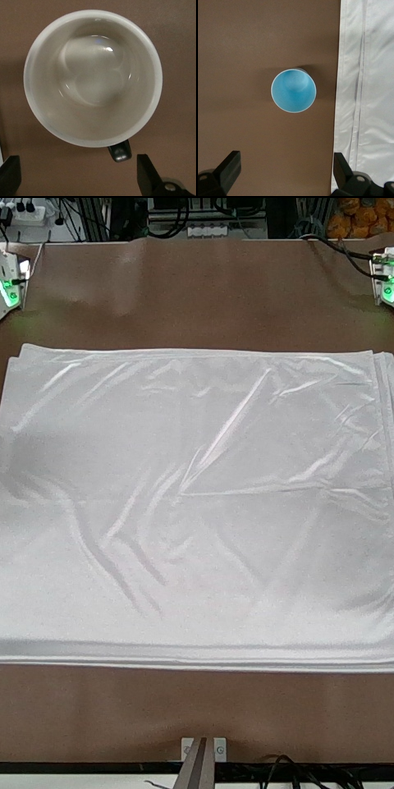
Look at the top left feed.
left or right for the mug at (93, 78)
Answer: Right.
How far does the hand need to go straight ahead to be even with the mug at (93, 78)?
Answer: About 7 centimeters.
